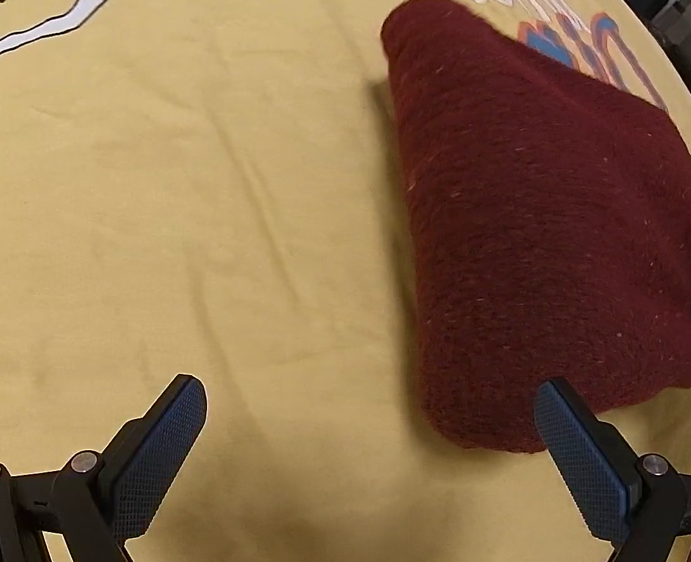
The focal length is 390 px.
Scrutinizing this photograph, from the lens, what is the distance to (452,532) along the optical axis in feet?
0.611

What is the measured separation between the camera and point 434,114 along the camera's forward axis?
0.172m

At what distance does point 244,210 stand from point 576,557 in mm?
326

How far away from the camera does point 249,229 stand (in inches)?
7.94

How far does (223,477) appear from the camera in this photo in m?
0.169

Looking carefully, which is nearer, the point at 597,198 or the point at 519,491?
the point at 597,198

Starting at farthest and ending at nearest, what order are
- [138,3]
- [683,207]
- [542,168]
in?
[138,3], [683,207], [542,168]

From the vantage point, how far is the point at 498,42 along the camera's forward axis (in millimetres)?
178

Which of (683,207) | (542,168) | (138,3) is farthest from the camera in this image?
(138,3)

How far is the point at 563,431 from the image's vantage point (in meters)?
0.085

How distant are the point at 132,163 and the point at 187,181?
39mm

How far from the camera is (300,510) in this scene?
6.82 inches

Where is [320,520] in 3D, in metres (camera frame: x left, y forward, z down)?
(0.014, 0.174, 0.123)

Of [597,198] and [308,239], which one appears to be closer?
[597,198]

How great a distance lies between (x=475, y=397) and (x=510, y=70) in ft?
0.524

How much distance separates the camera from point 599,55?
1.098ft

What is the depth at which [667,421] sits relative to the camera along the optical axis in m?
0.231

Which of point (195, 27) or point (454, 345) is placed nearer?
point (454, 345)

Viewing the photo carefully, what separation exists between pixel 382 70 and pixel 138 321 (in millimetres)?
223

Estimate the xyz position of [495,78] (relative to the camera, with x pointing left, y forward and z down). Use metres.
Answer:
(-0.073, 0.163, -0.099)

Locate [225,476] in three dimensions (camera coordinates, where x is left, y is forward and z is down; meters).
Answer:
(0.060, 0.170, 0.096)

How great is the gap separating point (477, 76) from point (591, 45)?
0.343 metres

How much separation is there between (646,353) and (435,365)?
11.2 centimetres
